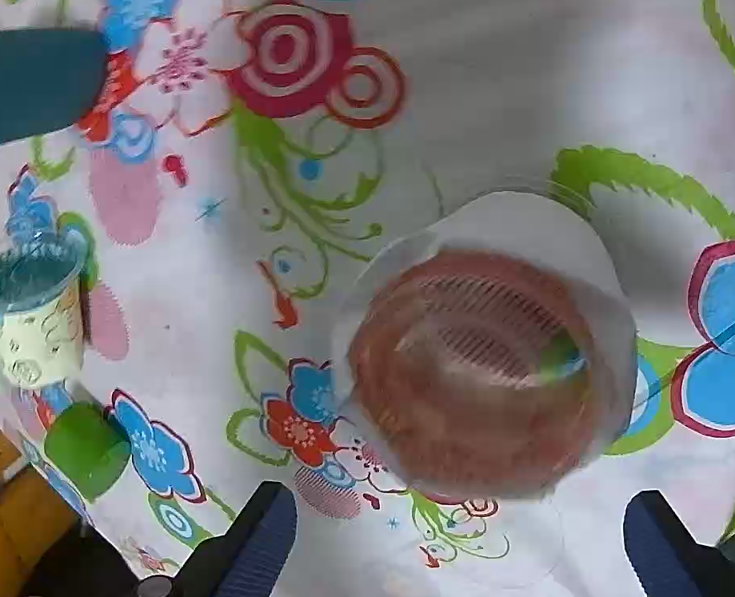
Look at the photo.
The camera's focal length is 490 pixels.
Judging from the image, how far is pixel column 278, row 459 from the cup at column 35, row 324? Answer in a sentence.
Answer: They're about 15.5 centimeters apart.
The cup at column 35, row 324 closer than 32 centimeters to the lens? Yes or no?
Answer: yes
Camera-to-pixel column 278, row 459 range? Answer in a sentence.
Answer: The depth is 24.4 centimeters.
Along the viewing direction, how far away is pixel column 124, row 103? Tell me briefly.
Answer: 20.9 centimeters or so.
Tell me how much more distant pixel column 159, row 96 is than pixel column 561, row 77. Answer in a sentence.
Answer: My estimate is 6.6 centimeters.
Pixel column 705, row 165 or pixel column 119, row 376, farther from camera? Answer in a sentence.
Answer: I'd go with pixel column 119, row 376.
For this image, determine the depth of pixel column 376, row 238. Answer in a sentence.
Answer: I'd say 17.7 centimeters.
